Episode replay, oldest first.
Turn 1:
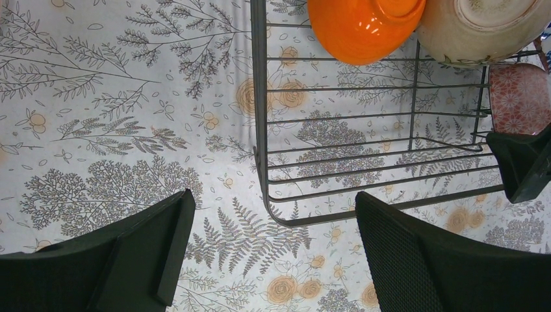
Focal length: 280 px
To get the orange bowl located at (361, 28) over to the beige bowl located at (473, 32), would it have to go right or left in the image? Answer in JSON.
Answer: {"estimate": "right"}
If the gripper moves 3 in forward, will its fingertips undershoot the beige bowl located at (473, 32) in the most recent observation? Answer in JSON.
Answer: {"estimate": true}
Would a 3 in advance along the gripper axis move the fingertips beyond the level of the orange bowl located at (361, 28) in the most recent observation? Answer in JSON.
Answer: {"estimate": false}
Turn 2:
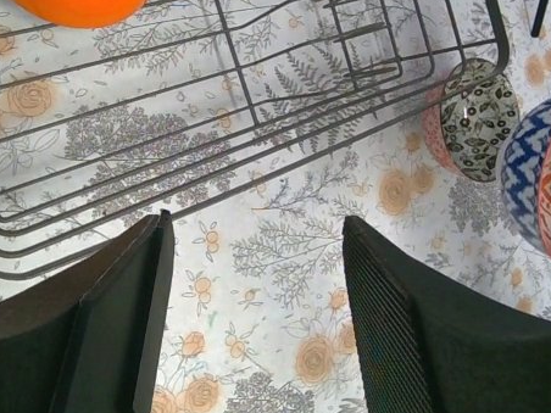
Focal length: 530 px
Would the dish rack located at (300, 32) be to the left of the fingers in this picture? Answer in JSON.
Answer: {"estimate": false}
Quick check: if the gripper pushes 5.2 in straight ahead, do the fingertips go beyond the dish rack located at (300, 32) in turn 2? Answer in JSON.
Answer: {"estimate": false}
